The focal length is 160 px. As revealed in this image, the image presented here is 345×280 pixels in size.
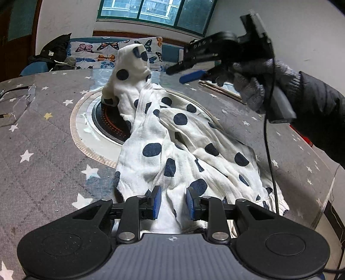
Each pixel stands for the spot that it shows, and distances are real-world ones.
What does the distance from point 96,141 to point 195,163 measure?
0.464 feet

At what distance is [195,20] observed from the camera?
92.62 inches

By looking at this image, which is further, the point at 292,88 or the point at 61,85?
the point at 61,85

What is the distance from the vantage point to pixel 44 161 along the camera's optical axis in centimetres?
16.3

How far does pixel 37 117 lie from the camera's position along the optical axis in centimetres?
22.4

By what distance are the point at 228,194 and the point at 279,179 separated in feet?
0.57

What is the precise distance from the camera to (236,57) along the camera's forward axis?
8.02 inches

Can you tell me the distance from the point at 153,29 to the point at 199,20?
1.01m

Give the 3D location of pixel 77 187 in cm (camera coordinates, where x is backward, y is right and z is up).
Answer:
(-15.2, -10.3, -4.0)

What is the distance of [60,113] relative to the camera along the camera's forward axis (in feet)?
0.81

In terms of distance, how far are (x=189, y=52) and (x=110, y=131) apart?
17.6 centimetres

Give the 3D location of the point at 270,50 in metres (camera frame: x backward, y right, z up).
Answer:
(-0.164, 0.137, 0.140)

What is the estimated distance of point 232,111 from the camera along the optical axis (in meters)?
0.45

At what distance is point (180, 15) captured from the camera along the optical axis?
221.0 centimetres

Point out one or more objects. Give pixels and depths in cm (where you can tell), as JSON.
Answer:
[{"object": "pale ring", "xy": [81, 128]}, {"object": "garment", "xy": [131, 58]}, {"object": "star-patterned table", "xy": [43, 151], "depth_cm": 17.4}]

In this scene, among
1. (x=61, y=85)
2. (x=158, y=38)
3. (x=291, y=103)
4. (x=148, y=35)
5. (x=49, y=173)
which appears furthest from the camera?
(x=148, y=35)

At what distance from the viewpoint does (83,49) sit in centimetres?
135.4

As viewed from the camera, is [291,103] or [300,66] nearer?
[291,103]
